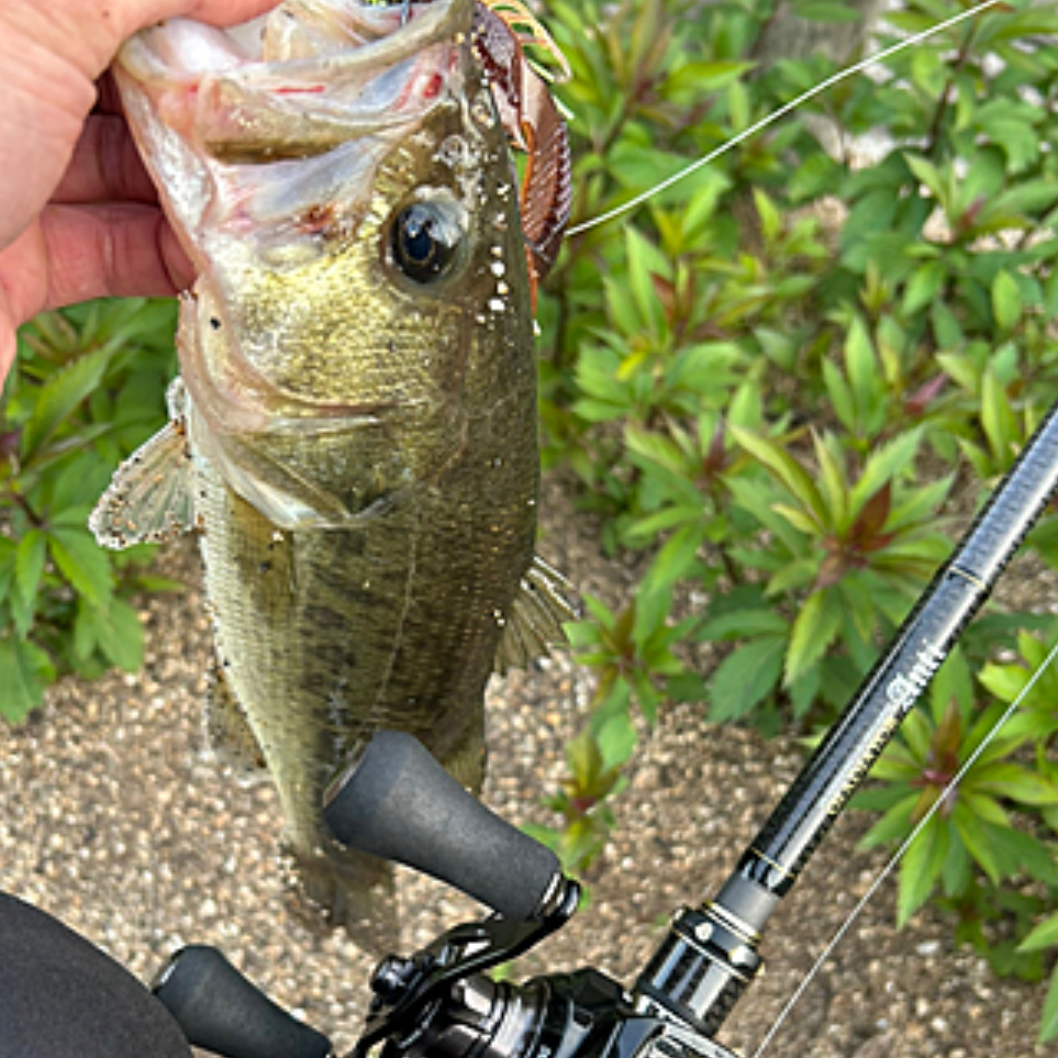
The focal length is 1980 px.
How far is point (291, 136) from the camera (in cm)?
39.6
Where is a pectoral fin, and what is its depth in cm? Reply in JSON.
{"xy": [149, 489], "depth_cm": 46.9}
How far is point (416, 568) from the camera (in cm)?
46.3
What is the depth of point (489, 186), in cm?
42.6
